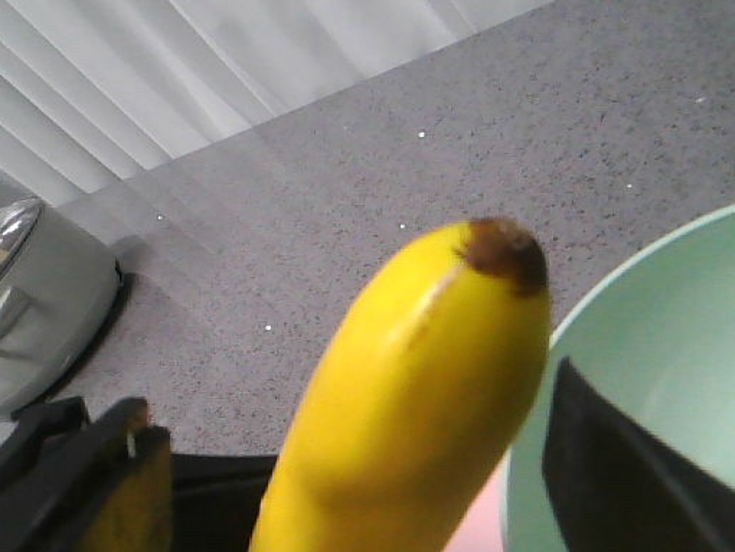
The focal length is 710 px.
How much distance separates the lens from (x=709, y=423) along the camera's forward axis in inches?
11.72

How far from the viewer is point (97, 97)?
1.03m

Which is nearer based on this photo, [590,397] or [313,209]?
[590,397]

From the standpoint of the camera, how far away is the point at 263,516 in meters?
0.14

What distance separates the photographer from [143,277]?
34.27 inches

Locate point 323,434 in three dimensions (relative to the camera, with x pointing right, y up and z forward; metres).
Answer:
(-0.007, -0.026, 0.117)

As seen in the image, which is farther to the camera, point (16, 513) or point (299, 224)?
point (299, 224)

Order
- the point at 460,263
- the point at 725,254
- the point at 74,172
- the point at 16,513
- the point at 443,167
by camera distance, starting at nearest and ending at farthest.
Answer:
the point at 16,513, the point at 460,263, the point at 725,254, the point at 443,167, the point at 74,172

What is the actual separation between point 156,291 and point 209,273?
9.5 cm

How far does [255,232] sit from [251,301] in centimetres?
11.2

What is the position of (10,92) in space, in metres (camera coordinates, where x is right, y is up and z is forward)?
(-0.560, 0.287, 1.090)

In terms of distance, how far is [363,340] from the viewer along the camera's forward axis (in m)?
0.11

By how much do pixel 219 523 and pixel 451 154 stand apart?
45.9cm

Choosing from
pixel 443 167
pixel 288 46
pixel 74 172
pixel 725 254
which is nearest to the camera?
pixel 725 254

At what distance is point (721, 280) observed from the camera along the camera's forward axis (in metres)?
0.28

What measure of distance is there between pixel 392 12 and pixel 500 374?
0.69 meters

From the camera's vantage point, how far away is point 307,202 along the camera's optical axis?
0.72 m

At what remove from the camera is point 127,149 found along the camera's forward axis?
3.658 feet

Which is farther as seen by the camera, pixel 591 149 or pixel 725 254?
pixel 591 149

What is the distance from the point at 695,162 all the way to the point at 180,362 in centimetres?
46.9

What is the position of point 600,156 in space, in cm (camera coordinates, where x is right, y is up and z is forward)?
(15.7, 8.1, 48.6)

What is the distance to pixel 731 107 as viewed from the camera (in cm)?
44.0

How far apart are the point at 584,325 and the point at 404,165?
0.38m
